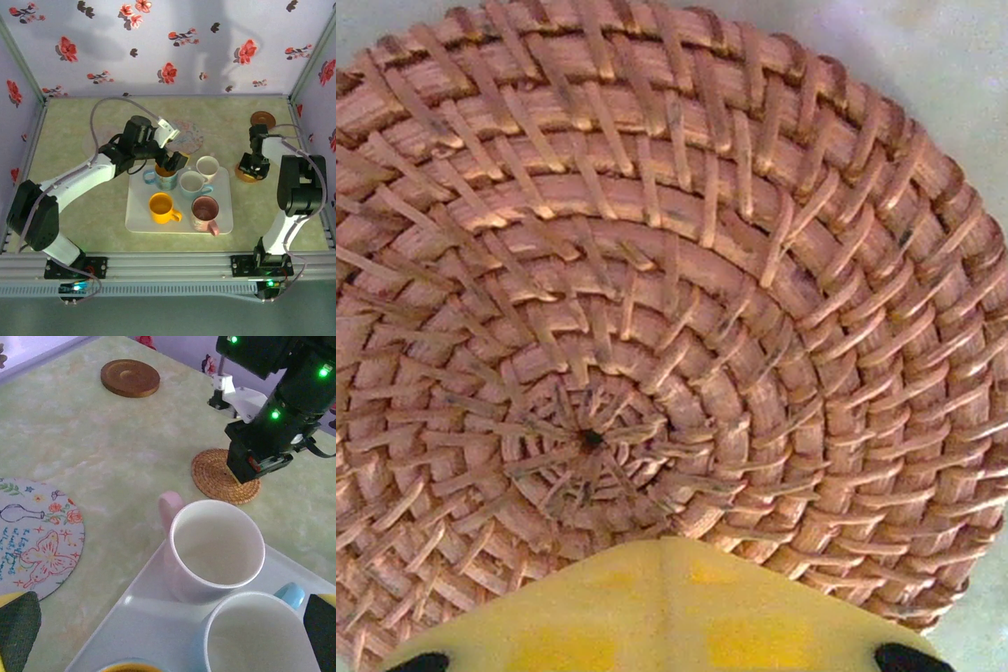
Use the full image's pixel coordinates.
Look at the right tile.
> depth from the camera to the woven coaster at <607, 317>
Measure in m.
0.081 m
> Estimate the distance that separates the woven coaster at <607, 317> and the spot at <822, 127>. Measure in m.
0.032 m
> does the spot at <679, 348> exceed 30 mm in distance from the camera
yes
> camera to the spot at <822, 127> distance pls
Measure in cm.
7.4 cm
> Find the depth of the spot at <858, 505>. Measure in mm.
89 mm
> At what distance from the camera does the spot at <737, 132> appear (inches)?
2.9 in
